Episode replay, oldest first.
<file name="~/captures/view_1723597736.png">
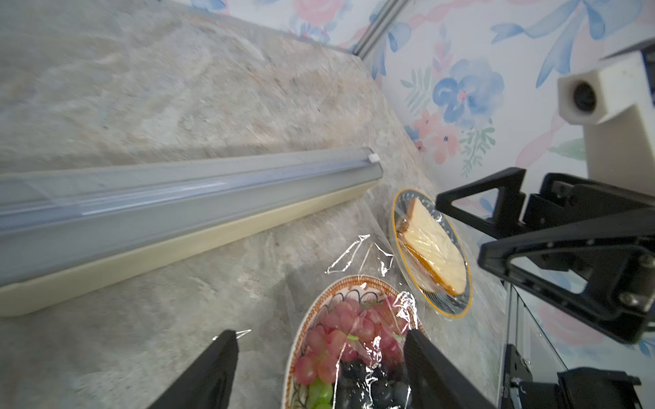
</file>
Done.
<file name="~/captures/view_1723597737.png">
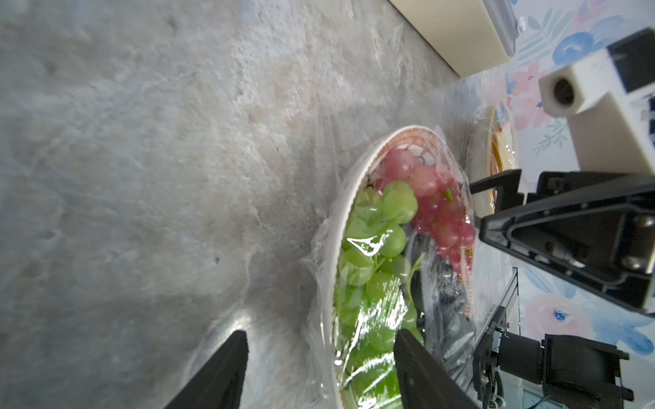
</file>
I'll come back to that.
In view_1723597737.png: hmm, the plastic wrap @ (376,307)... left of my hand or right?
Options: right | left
right
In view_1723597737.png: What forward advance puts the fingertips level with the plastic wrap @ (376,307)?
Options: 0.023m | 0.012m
0.023m
